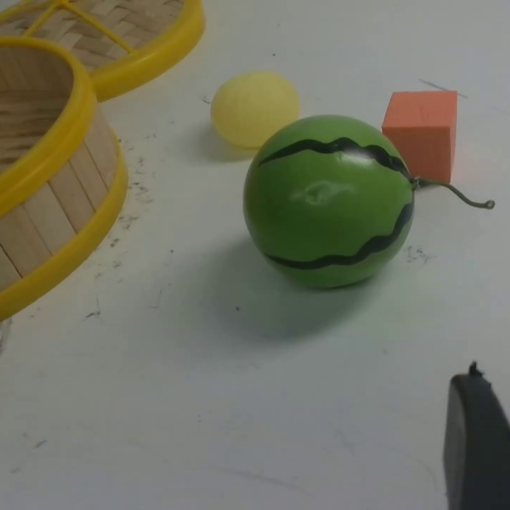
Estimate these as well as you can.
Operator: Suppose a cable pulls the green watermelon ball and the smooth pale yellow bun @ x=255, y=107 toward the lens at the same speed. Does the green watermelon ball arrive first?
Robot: yes
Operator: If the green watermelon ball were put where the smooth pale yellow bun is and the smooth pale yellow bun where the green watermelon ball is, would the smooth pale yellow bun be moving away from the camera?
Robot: no
